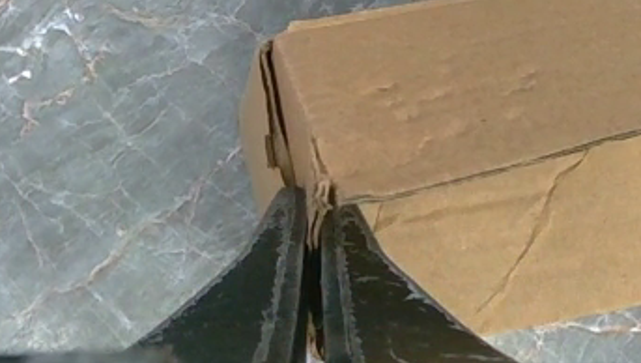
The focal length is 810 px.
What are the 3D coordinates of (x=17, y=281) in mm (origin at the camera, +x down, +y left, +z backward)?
(39, 119, -321)

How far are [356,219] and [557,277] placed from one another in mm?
49

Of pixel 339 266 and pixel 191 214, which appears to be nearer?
pixel 339 266

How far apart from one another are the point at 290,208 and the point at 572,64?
0.186 feet

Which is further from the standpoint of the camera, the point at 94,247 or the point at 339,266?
the point at 94,247

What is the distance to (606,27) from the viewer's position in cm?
14.7

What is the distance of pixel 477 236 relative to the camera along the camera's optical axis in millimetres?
151

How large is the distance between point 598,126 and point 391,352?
74mm

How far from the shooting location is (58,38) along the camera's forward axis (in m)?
0.330

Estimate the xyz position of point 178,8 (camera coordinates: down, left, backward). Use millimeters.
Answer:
(-73, 60, -335)

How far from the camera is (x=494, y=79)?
141mm

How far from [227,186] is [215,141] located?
19mm

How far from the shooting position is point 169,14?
0.335 m

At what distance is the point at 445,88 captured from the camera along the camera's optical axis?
140 millimetres

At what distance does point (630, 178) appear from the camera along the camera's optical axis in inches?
6.01

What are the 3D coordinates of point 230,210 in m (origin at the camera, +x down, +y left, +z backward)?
(0.011, 0.036, -0.331)

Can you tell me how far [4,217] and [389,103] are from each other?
231 mm

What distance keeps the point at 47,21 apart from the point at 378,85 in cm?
23.1

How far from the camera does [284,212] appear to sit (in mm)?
130

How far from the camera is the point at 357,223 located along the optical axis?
12.6 centimetres
